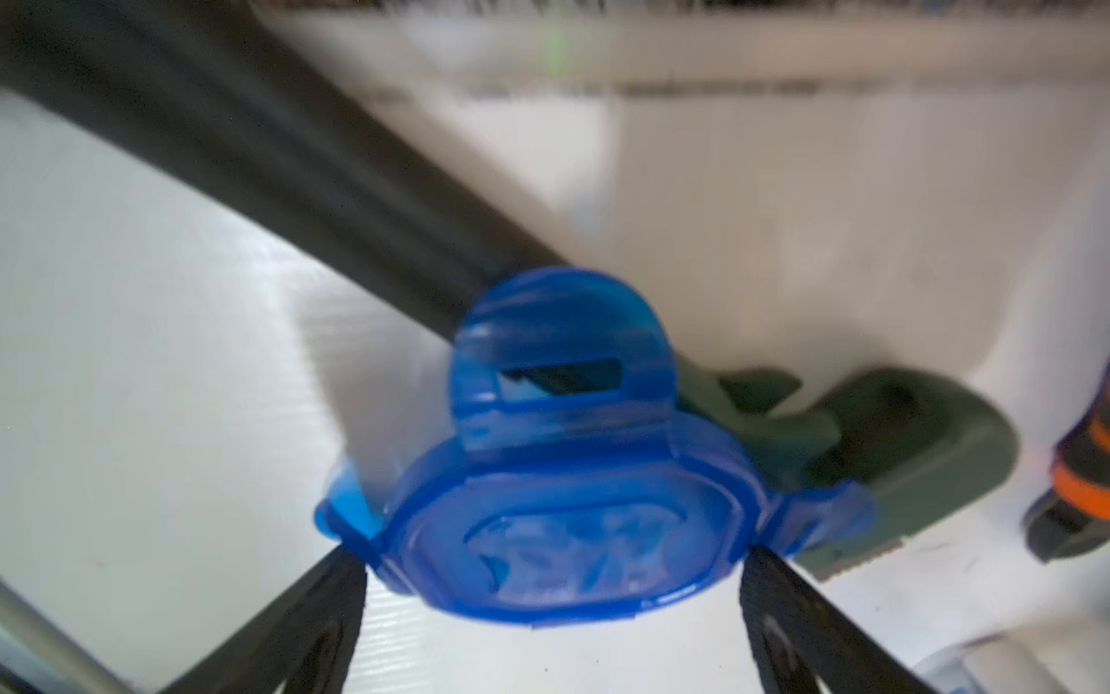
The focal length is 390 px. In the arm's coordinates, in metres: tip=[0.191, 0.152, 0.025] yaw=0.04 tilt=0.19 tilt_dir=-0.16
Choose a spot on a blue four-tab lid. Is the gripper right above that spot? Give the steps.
Blue four-tab lid: pixel (559, 539)
Where the gripper would land: (553, 565)
Gap right in the picture ~ 0.000 m
Gap up in the picture ~ 0.017 m
Picture right, in the arm's axes = (cos(yaw), sin(yaw)) = (cos(0.04), sin(0.04)) = (0.999, 0.040)
Picture up, in the arm's axes = (-sin(yaw), cos(yaw)) = (-0.040, 0.999)
Move = gap right * picture right + gap up * picture up = 0.000 * (0.999, 0.040) + 0.017 * (-0.040, 0.999) = (-0.001, 0.017) m
Goal = tip + move = (0.191, 0.152) + (-0.001, 0.017) = (0.190, 0.169) m
Length of the move = sqrt((-0.001)**2 + 0.017**2) = 0.017 m
Lined up (within 0.02 m)? 0.017 < 0.02, so yes
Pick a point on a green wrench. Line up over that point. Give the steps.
Green wrench: pixel (899, 469)
Where the gripper would land: (553, 565)
Gap right in the picture ~ 0.075 m
Gap up in the picture ~ 0.026 m
Picture right, in the arm's axes = (cos(yaw), sin(yaw)) = (cos(0.04), sin(0.04)) = (0.999, 0.040)
Picture up, in the arm's axes = (-sin(yaw), cos(yaw)) = (-0.040, 0.999)
Move = gap right * picture right + gap up * picture up = 0.075 * (0.999, 0.040) + 0.026 * (-0.040, 0.999) = (0.074, 0.029) m
Goal = tip + move = (0.191, 0.152) + (0.074, 0.029) = (0.265, 0.181) m
Length of the move = sqrt(0.074**2 + 0.029**2) = 0.079 m
Lined up before the move (within 0.02 m)? 0.079 >= 0.02, so no
